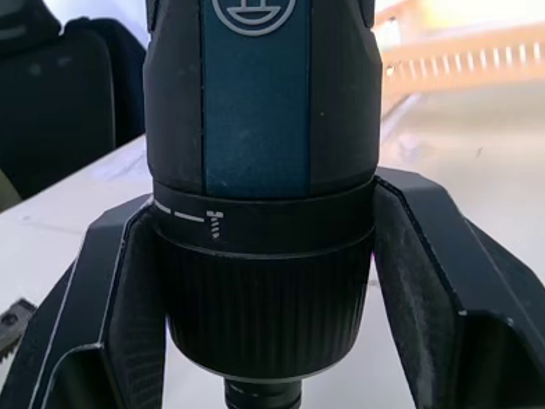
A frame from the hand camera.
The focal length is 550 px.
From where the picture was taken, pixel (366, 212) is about 8.8 cm away.
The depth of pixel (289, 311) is 8.7 cm.
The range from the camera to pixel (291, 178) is 7.9 cm.
